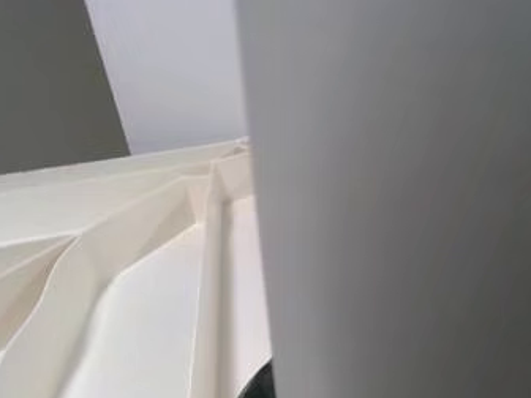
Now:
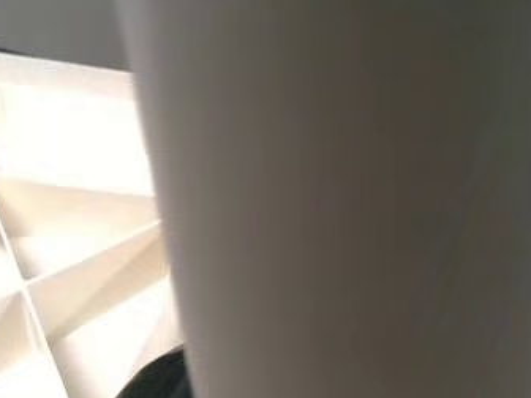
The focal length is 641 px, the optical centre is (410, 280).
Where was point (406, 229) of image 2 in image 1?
out of view
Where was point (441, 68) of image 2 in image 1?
out of view
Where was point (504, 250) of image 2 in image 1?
out of view
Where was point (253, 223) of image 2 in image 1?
out of view
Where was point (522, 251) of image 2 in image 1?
out of view
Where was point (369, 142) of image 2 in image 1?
out of view
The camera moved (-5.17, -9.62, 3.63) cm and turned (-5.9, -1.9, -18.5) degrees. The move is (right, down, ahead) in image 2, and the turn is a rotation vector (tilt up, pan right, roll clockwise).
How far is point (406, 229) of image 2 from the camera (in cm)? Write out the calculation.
Same point in image 1: out of view, so can't triangulate
Depth: about 4.6 cm
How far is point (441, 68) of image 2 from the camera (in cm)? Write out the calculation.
Same point in image 1: out of view, so can't triangulate
Depth: about 4.2 cm
